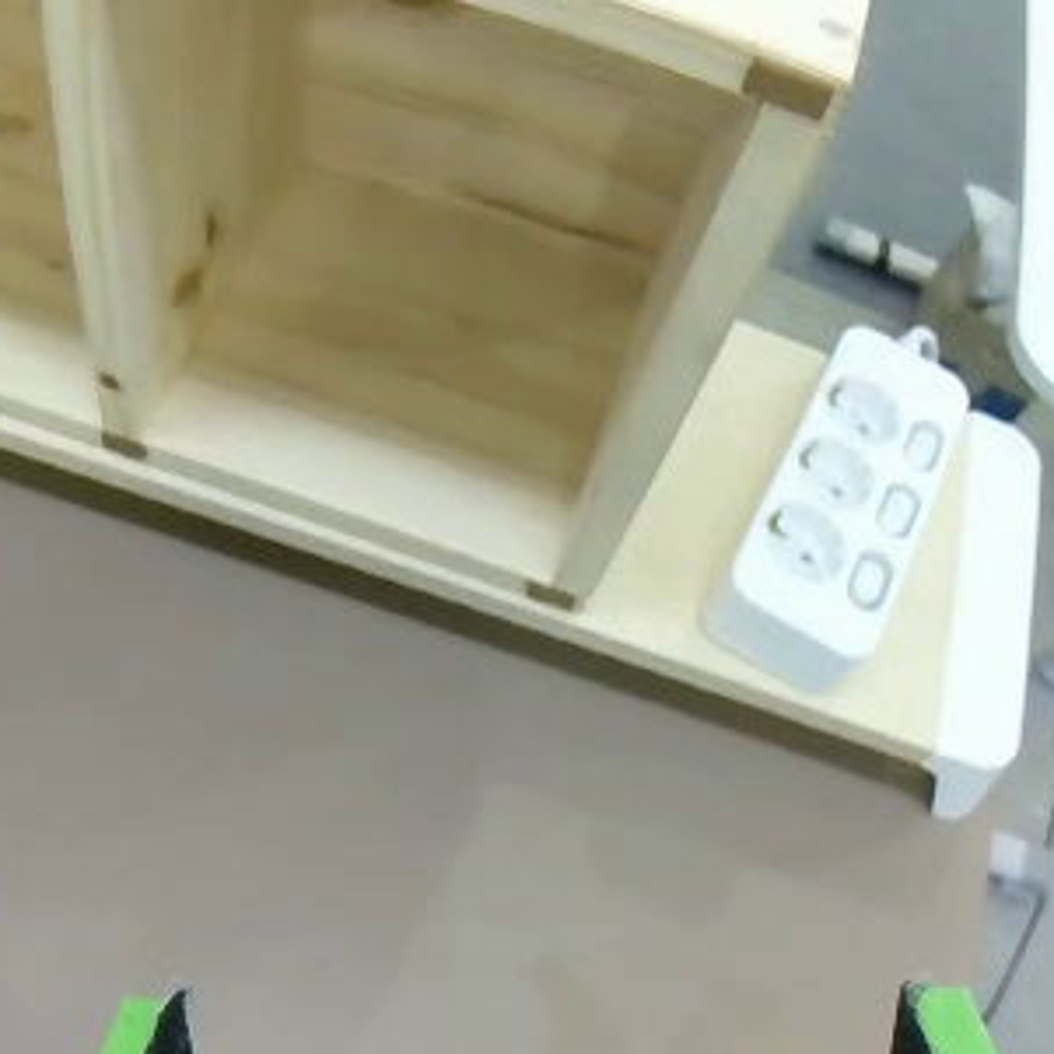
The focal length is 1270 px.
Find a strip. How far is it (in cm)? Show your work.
Position in the image: (831, 509)
Edge pixels: (776, 470), (919, 536)
Span in pixels = sqrt((919 - 776)**2 + (536 - 470)**2) = 157 px
Physical span ~ 6.9 cm
Depth = focal length * physical span / span in pixels = 1270 * 6.9 / 157 = 55.8 cm
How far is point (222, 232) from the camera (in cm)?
51.3
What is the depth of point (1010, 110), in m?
2.218
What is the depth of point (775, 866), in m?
0.553
